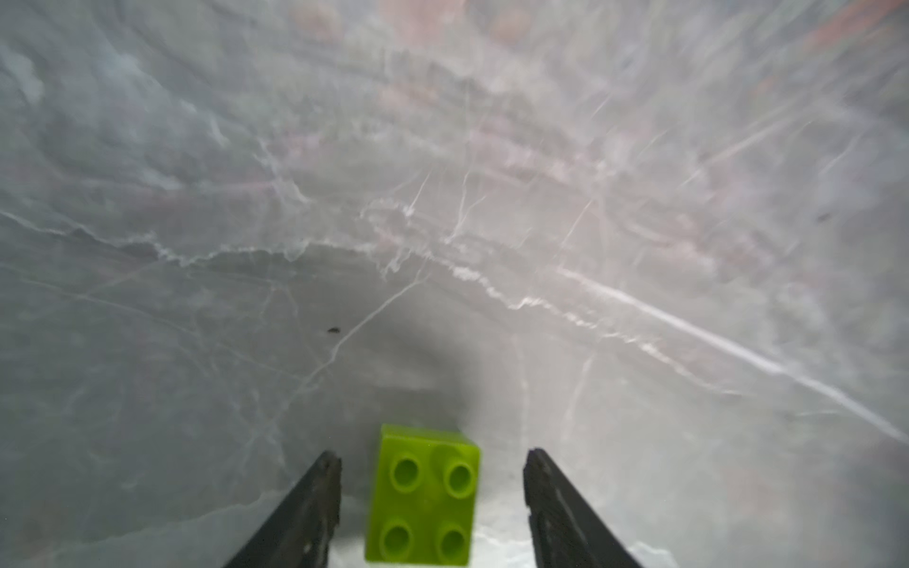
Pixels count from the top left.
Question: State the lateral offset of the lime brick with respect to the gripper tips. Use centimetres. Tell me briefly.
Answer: Just about 0.3 centimetres left.

